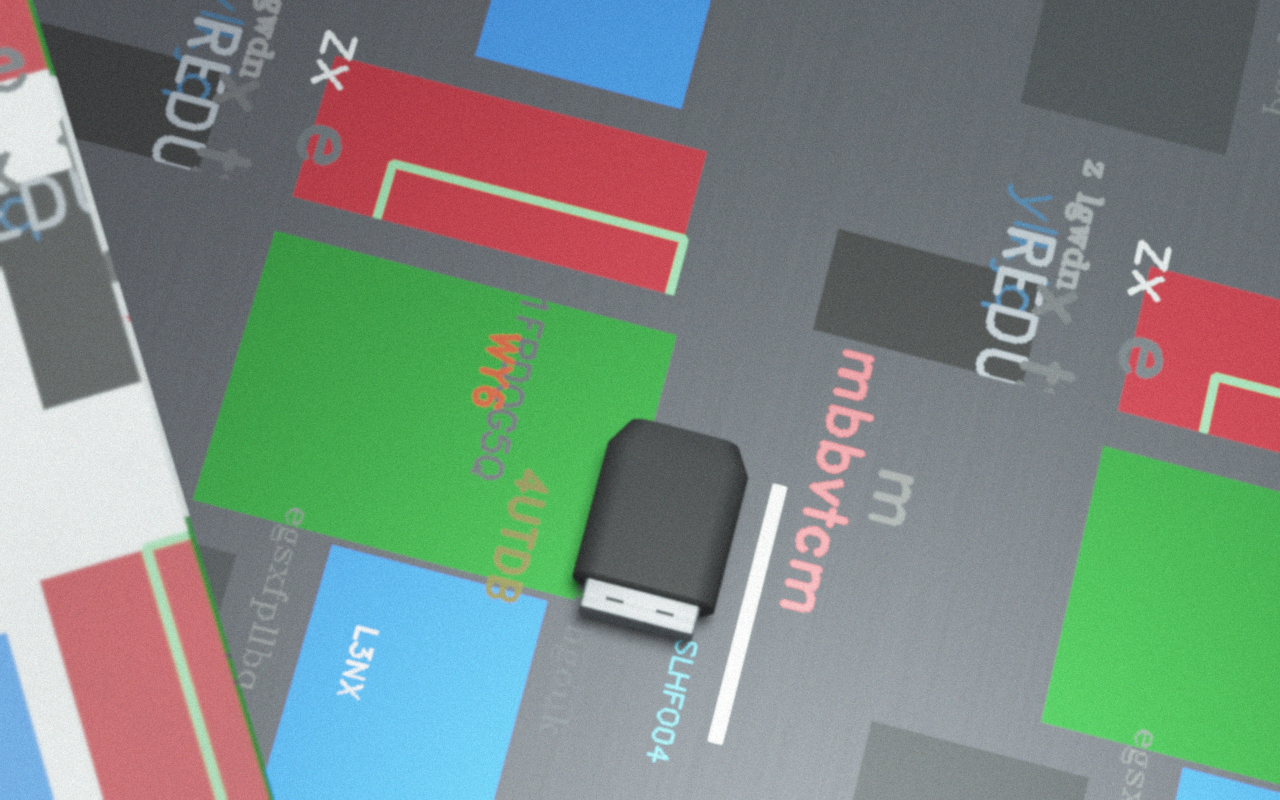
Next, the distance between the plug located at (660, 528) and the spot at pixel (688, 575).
about 12 mm
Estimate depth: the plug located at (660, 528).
about 775 mm
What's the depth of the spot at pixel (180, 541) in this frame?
about 468 mm
